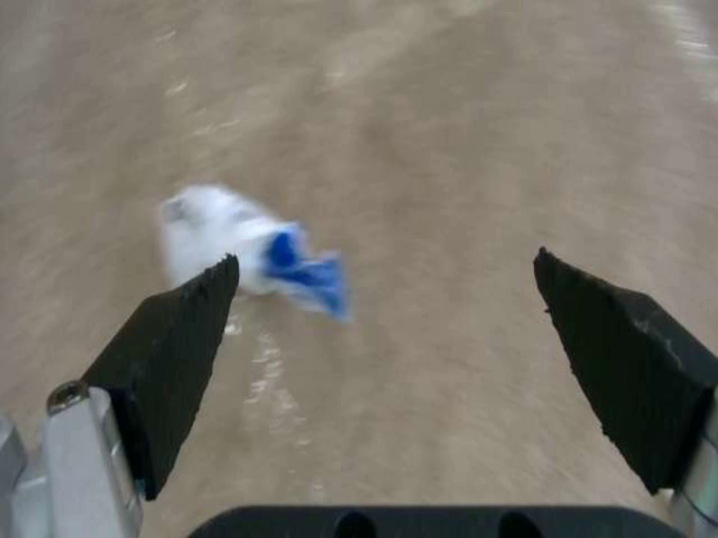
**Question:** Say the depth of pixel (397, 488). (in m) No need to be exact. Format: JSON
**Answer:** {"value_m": 0.32}

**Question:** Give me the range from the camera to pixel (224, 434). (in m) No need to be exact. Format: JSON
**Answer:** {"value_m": 0.32}

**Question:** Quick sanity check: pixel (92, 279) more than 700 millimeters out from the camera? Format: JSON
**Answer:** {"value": false}

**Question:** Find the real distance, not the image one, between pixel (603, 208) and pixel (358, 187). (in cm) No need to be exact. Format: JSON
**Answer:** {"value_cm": 26}

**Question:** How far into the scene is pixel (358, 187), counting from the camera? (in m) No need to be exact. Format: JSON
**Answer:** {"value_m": 0.38}

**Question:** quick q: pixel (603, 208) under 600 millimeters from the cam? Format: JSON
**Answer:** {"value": true}

